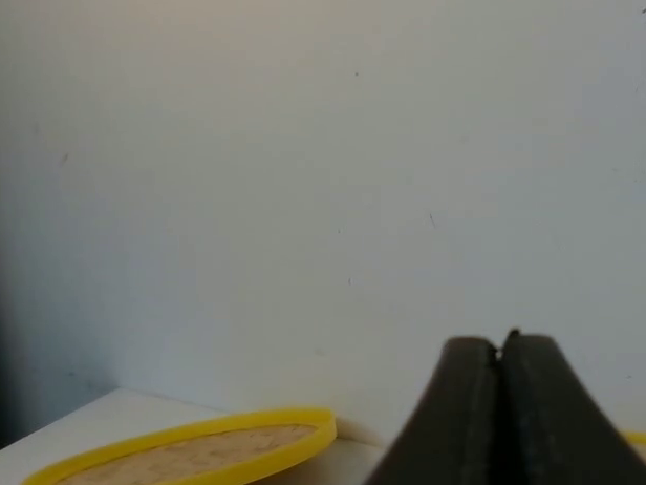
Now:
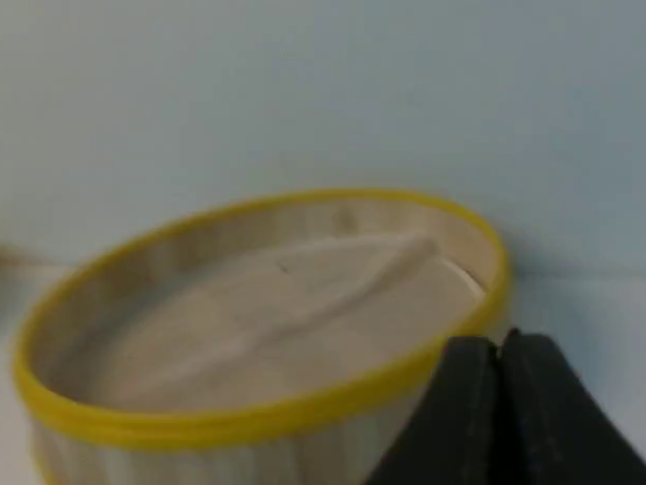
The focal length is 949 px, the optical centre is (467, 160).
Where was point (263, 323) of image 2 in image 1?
out of view
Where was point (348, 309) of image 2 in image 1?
out of view
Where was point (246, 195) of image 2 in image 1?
hidden
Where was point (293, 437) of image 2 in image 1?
out of view
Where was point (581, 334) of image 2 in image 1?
out of view
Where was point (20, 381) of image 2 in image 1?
out of view
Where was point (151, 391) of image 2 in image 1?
out of view
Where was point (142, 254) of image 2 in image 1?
hidden
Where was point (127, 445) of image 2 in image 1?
out of view
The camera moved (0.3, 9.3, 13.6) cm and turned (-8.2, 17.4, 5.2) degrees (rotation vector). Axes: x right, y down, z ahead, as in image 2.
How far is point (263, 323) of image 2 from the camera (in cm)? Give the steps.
In image 1: out of view, so can't triangulate
Depth ≈ 53.1 cm
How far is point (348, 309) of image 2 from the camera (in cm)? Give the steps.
In image 1: out of view, so can't triangulate
Depth ≈ 53.9 cm
